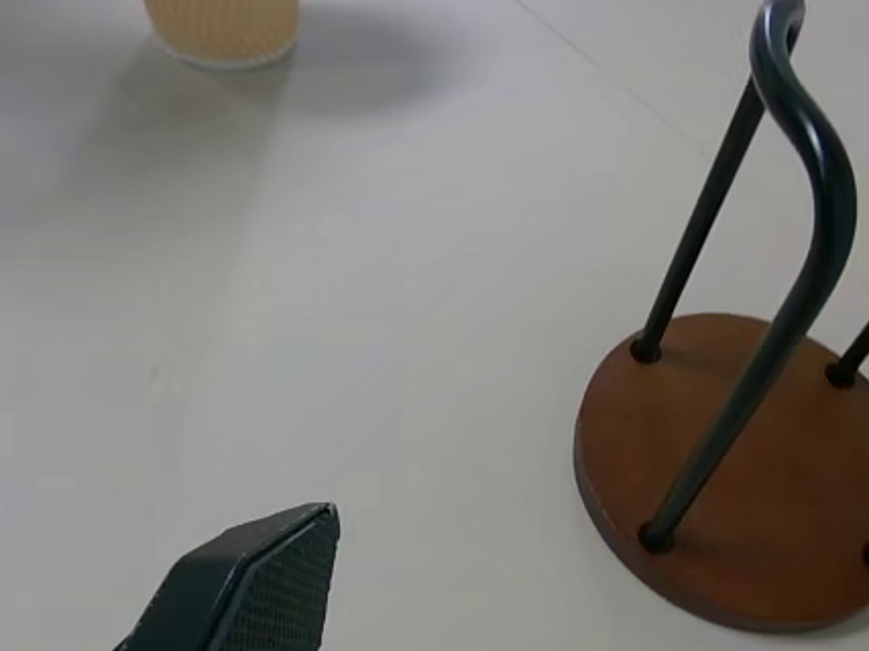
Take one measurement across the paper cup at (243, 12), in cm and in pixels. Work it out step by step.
Actual size ≈ 5.4 cm
Opposite edges: (149, 12), (298, 12)
Apparent size = 298 - 149 = 149 px
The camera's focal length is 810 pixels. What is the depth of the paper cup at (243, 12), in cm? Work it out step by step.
Depth = focal length * actual size / apparent size = 810 * 5.4 / 149 = 29.4 cm
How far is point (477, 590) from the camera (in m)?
0.214
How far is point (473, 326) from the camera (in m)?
0.263
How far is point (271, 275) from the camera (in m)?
0.262
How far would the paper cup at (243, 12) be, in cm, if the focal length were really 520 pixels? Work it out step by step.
Depth = focal length * actual size / apparent size = 520 * 5.4 / 149 = 18.8 cm
